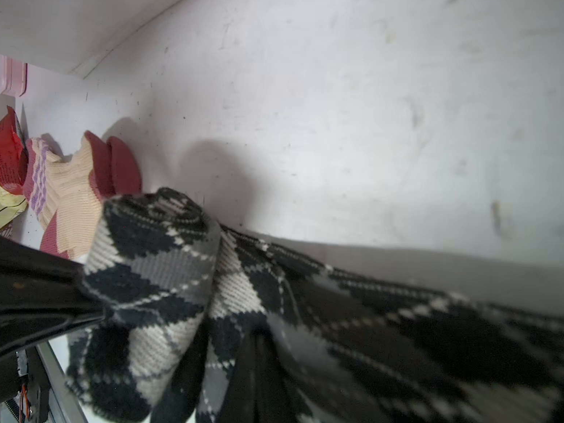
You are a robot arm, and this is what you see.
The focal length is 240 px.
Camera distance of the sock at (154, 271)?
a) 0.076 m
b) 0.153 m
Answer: a) 0.076 m
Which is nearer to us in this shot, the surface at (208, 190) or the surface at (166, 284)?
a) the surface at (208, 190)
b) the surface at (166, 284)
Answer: b) the surface at (166, 284)
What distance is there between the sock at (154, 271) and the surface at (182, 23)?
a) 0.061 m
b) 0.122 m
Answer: b) 0.122 m
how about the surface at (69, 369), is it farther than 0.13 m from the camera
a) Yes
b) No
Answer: b) No
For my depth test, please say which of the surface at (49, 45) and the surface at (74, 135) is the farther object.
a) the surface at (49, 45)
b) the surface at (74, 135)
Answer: b) the surface at (74, 135)
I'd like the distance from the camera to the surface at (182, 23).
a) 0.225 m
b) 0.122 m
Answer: b) 0.122 m
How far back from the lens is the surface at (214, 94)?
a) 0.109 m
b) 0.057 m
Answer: a) 0.109 m
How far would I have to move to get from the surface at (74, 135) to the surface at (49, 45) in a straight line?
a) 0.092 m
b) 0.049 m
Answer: a) 0.092 m
